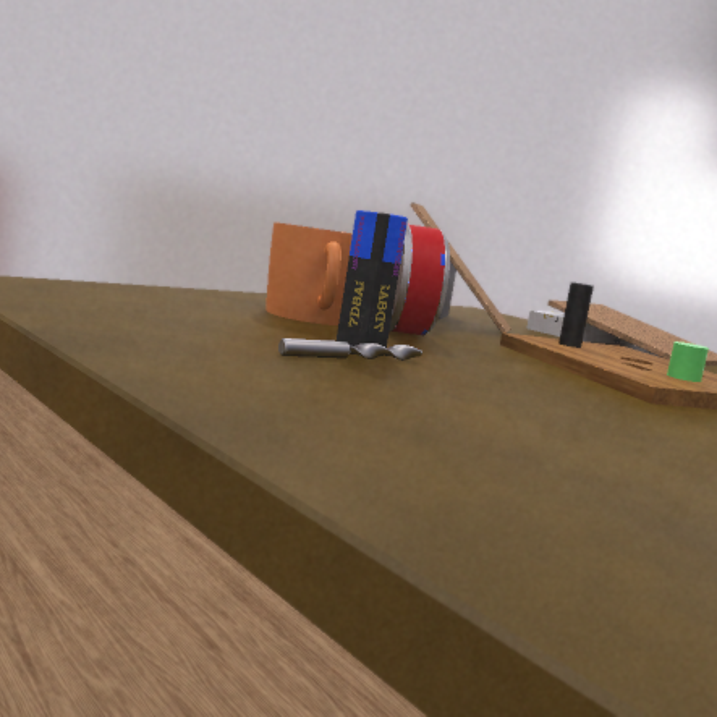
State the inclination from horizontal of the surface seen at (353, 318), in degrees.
90 deg

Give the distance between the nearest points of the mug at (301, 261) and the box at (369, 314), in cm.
3.9 cm

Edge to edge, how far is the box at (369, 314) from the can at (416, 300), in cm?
5.5 cm

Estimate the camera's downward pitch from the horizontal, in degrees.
10 deg

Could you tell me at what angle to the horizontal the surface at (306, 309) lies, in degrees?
85 deg

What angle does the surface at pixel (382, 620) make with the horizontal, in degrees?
90 deg

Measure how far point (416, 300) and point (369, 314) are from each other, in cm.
9.0 cm

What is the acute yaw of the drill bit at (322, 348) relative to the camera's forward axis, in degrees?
55 deg

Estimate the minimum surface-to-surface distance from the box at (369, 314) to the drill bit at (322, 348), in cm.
1.8 cm

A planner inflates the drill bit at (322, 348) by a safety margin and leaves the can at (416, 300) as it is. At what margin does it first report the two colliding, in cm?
8.7 cm

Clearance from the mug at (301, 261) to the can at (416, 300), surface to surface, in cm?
1.2 cm

